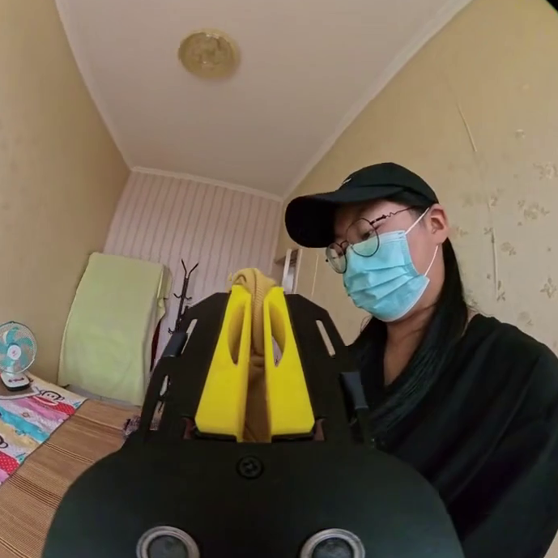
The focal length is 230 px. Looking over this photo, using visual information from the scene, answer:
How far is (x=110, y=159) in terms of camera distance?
221.6 cm

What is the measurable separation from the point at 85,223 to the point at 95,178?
559 mm

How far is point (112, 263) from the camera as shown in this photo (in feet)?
8.05

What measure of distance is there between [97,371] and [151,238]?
6.373 feet

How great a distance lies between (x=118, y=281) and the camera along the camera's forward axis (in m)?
2.46

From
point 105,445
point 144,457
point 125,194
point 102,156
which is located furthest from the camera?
point 125,194

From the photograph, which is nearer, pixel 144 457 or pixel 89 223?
pixel 144 457

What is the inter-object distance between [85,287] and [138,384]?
4.653 feet

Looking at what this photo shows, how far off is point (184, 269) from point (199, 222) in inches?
28.97

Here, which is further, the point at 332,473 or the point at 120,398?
the point at 120,398

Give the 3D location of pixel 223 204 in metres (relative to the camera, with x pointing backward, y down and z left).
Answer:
(-3.352, -1.154, 0.835)

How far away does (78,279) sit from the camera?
2177mm

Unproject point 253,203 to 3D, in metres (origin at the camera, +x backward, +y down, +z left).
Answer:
(-3.520, -1.202, 0.389)

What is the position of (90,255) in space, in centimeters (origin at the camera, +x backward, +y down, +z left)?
(-234.4, -33.9, 244.8)

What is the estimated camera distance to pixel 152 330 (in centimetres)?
267.2

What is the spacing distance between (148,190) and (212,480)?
3771mm

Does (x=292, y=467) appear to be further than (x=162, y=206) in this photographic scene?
No

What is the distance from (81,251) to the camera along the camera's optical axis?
212.6 centimetres

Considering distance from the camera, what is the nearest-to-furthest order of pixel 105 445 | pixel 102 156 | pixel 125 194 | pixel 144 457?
pixel 144 457, pixel 105 445, pixel 102 156, pixel 125 194

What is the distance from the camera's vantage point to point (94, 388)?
2028mm

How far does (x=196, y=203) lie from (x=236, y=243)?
872 millimetres

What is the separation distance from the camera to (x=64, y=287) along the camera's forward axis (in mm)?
1893

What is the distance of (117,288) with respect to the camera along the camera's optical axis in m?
2.44
